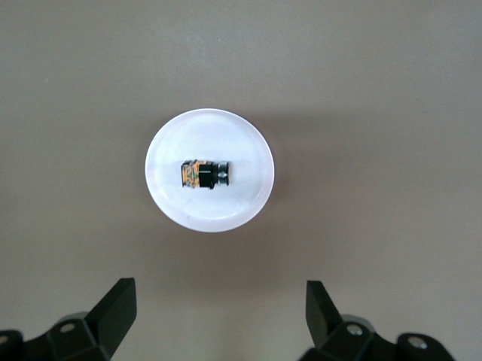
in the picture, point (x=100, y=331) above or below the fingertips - below
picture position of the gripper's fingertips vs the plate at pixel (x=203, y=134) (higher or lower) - lower
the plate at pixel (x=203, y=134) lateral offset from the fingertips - 4 centimetres to the left
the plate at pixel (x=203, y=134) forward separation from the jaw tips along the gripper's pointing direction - 27 centimetres
